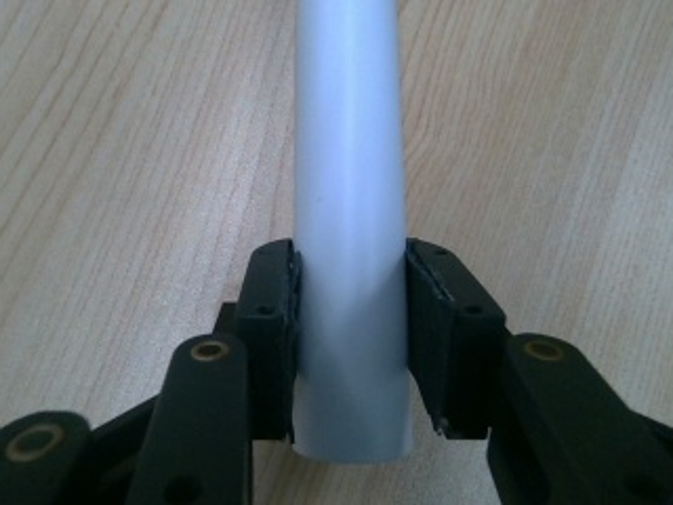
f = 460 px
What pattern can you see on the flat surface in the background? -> It has a light wood-grain pattern with thin streaks.
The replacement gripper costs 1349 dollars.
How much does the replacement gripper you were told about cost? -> 1349 dollars
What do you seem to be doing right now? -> I seem to be grasping a smooth white cylindrical object with my gripper.
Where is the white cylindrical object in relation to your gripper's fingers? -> It is between the two black fingers of the gripper.
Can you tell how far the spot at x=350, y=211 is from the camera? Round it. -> 9 centimetres
